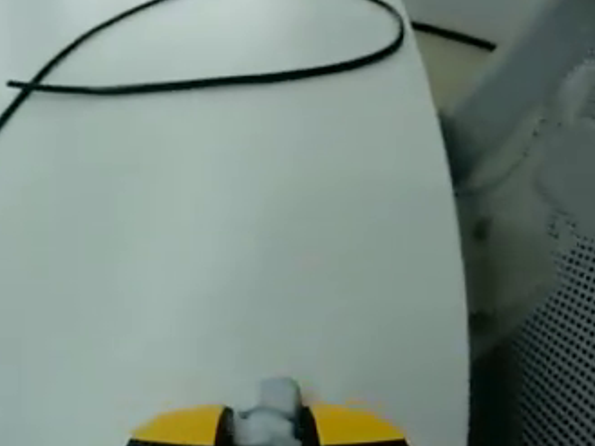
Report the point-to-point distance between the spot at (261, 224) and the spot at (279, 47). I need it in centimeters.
18
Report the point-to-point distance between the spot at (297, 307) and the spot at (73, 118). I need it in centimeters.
19
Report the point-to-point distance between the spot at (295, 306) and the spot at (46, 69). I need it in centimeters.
28
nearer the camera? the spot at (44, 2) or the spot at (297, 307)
spot at (297, 307)
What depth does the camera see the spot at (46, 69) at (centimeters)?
25
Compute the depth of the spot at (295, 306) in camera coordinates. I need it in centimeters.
15
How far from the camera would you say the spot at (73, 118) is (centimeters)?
21
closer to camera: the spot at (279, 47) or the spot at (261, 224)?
spot at (261, 224)
